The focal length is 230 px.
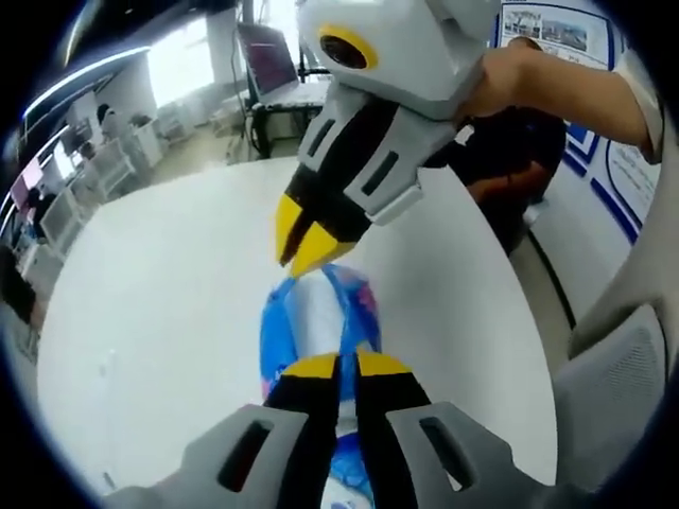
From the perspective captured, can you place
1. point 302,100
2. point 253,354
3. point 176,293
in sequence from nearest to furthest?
1. point 253,354
2. point 176,293
3. point 302,100

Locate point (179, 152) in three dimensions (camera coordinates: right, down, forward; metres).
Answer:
(-2.805, -1.678, 2.679)

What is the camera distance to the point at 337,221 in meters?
0.123

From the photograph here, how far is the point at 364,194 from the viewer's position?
0.114 m

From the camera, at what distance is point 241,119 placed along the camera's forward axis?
1.679m

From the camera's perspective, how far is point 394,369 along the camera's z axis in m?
0.083

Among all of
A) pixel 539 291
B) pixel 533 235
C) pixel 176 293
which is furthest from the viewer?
pixel 533 235

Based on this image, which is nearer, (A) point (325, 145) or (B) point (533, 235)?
(A) point (325, 145)

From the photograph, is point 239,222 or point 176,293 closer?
point 176,293

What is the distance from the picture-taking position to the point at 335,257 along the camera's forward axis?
13.5 cm

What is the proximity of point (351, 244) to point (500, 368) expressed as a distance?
20.6 cm

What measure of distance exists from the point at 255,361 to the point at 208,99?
485.9 centimetres

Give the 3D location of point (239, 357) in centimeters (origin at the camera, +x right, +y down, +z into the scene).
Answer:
(-10.9, 10.5, 18.8)

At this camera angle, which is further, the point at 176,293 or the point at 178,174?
the point at 178,174

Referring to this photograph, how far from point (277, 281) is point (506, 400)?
0.288m

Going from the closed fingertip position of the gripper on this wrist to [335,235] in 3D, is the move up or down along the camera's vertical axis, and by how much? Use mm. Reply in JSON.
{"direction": "up", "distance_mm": 60}

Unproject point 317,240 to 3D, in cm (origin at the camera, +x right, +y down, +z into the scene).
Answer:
(-1.7, -0.7, 12.8)

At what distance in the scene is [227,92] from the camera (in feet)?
9.751

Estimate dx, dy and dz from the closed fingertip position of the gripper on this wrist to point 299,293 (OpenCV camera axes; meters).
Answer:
(-0.036, -0.018, 0.049)

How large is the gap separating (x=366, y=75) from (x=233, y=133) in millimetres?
2324

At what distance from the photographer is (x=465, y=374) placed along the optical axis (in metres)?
0.174

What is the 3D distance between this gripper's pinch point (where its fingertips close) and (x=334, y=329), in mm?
32

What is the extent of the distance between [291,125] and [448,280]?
2.404 meters

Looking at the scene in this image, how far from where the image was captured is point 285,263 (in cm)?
15.3

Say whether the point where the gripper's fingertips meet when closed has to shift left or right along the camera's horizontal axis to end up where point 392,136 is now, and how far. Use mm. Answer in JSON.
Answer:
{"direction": "right", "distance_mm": 25}

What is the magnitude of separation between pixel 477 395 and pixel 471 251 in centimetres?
18.6

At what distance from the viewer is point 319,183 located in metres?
0.128
